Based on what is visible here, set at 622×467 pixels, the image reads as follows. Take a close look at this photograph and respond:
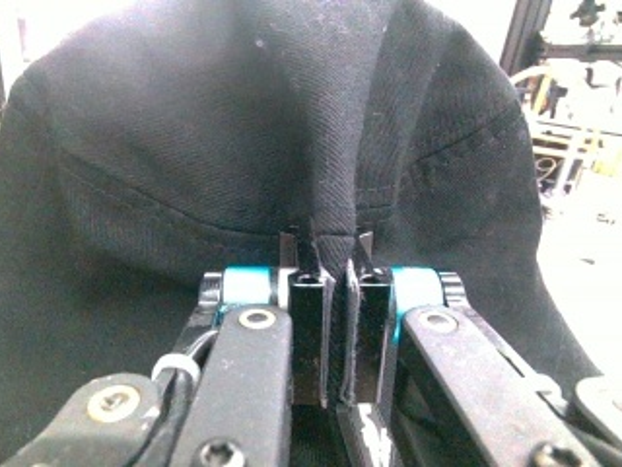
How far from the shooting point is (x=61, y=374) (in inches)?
4.79

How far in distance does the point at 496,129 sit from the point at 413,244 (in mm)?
50

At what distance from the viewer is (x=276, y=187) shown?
111 millimetres

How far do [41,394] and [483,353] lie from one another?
0.407 ft

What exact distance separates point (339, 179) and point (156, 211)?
5.1 centimetres

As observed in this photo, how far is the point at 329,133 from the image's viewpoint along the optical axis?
95 millimetres

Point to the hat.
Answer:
(276,154)

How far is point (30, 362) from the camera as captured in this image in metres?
0.12

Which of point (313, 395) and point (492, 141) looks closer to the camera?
point (313, 395)

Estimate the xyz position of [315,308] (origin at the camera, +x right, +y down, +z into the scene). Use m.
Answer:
(0.001, 0.015, 0.084)

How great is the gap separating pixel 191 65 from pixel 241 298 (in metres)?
0.07

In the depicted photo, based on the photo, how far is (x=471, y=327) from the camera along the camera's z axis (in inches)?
2.90

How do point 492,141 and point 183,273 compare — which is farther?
point 492,141

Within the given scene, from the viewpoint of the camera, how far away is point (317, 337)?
3.37 inches

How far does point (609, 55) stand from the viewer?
114.4 centimetres

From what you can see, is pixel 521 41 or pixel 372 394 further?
pixel 521 41

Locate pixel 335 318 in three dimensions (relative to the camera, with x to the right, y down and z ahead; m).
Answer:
(0.005, 0.018, 0.092)

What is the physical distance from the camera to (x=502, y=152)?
15.5 cm
